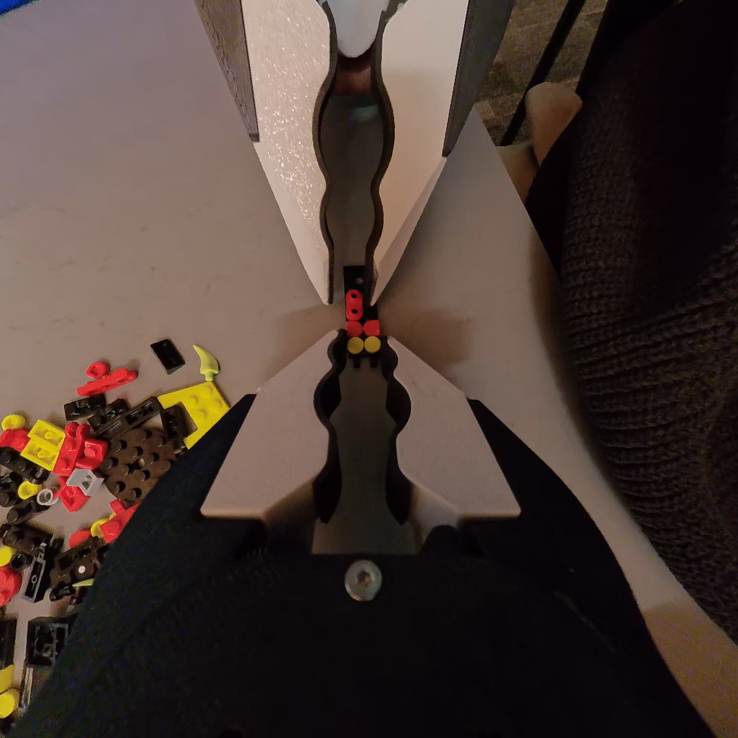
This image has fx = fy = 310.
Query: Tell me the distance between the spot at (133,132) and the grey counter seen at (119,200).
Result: 4 centimeters.
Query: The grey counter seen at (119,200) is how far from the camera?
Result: 17 centimeters.
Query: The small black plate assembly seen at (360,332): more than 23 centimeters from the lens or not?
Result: No.
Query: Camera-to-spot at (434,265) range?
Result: 17 centimeters.
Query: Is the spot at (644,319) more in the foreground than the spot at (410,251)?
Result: Yes.
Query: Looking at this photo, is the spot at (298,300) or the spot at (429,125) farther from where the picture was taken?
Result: The spot at (298,300).
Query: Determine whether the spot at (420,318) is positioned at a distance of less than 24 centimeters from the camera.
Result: Yes.
